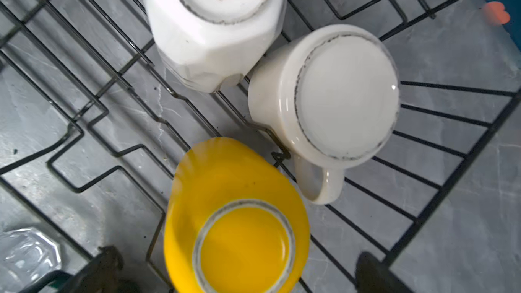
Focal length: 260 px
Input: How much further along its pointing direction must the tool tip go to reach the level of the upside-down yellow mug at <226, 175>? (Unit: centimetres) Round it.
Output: Estimated 4 cm.
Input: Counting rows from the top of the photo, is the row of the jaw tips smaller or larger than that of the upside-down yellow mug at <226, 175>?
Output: The row number is larger for the jaw tips.
